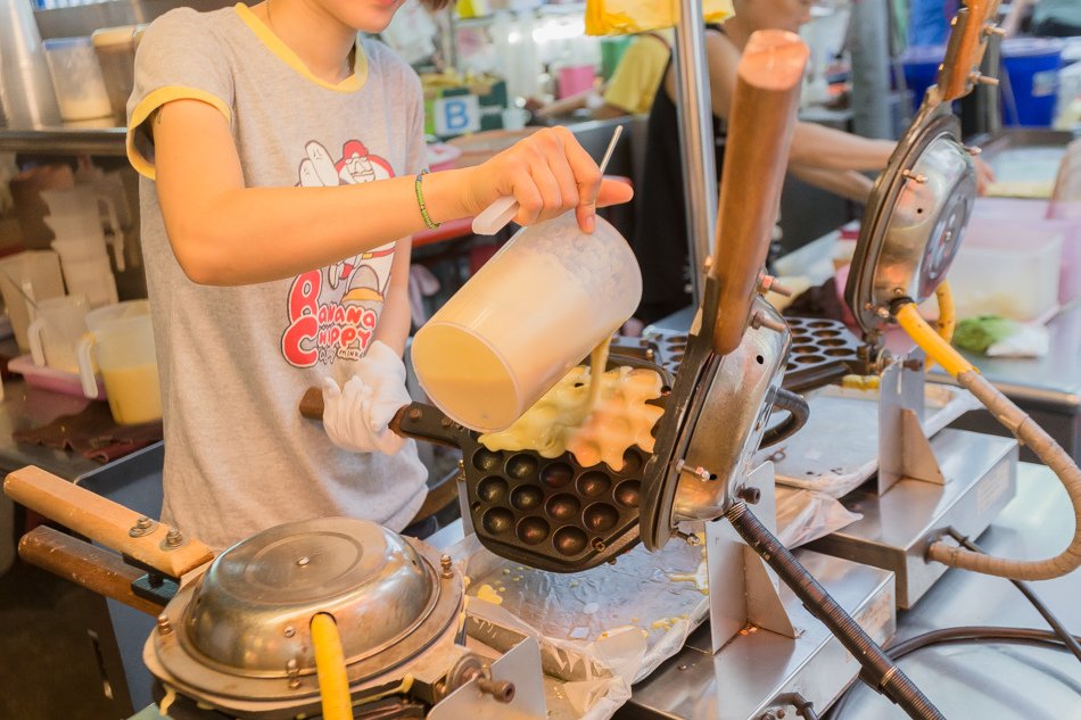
> To pick up the egg waffle iron seen at column 544, row 493, how wide is it across? Answer in a sentence.
I'd estimate 19 cm.
> The metal base plate seen at column 770, row 655 — depth? Tell me briefly.
126 cm or so.
> Check the length of the round metal dome lid seen at column 305, row 586. Answer in a sentence.
My estimate is 17 cm.
